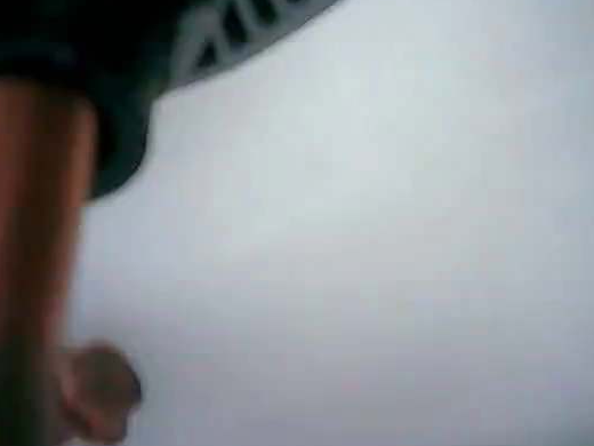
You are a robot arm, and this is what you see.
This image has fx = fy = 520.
[request] What is the direct line distance between the spot at [214, 293] and the spot at [313, 355] (cm)? Just the number.
[reply] 5
[request] Depth check: is the spot at [90, 256] in front of the spot at [431, 382] from the camera's point of view? (yes/no)
[reply] No.
[request] What's the depth to the spot at [210, 324] (cm)? Just the number.
[reply] 22
